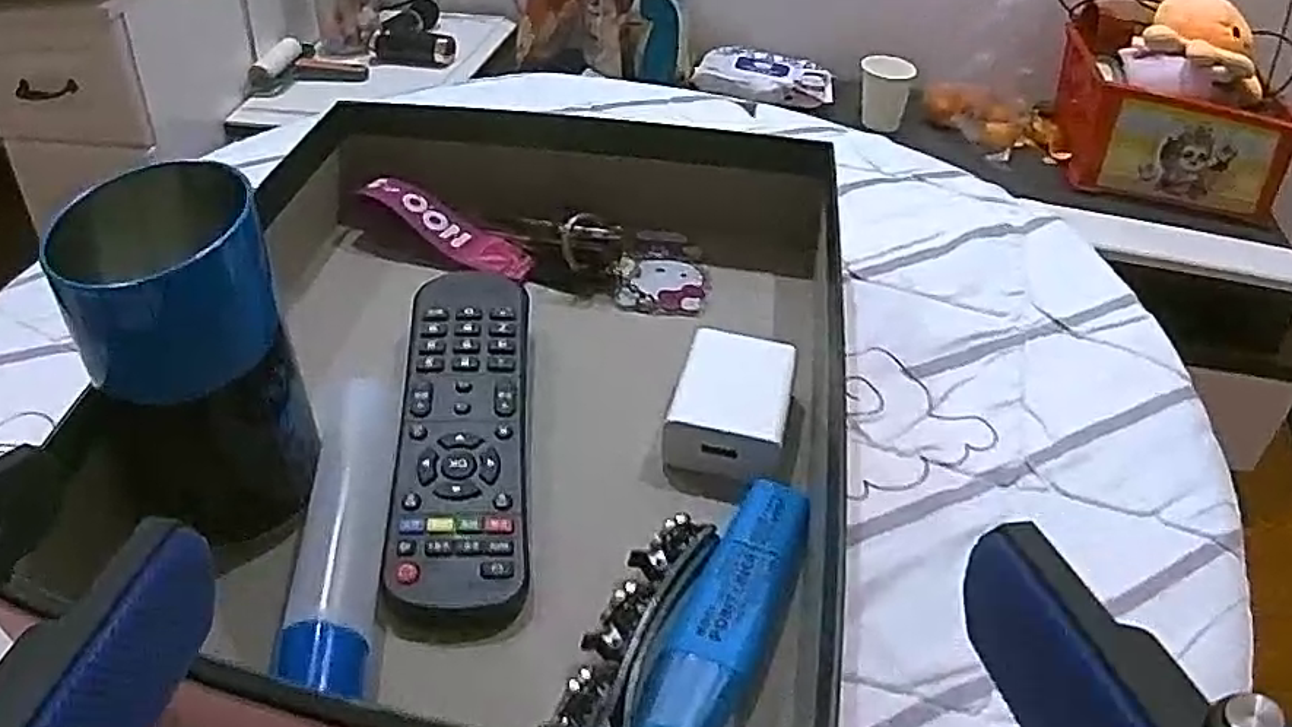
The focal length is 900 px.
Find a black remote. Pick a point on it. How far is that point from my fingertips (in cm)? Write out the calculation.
Where the fingertips would meet: pixel (589, 524), depth: about 12.9 cm
Black remote: pixel (457, 489), depth: about 28.1 cm
Ahead = object depth - fingertip depth = 28.1 - 12.9 = 15.2 cm
Right of the fingertips: about -4.1 cm
Down from the fingertips: about 3.2 cm
Distance = sqrt(ahead^2 + right^2 + down^2) = sqrt(15.2^2 + (-4.1)^2 + 3.2^2) = 16.1 cm
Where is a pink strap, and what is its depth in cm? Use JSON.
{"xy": [450, 232], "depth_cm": 40.7}
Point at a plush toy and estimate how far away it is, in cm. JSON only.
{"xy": [1196, 28], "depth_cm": 92.9}
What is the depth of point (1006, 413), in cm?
32.3
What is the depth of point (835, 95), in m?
1.229
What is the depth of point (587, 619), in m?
0.259
